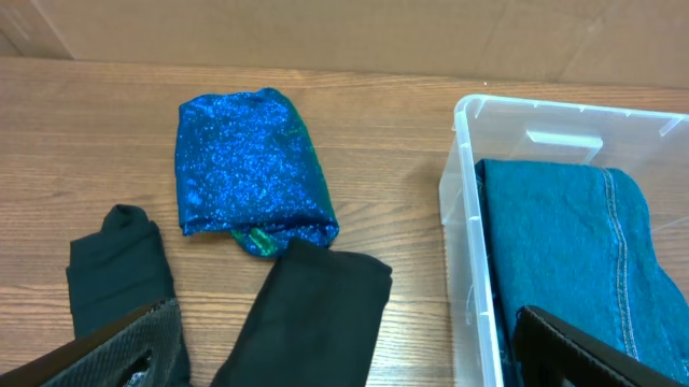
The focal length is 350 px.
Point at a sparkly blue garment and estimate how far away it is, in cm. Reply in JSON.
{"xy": [252, 189], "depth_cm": 39.1}
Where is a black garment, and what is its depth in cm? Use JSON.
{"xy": [118, 270], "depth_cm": 35.8}
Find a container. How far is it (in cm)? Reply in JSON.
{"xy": [630, 140], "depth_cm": 39.5}
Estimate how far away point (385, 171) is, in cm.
48.5
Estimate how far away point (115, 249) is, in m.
0.364
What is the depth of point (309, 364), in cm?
30.8
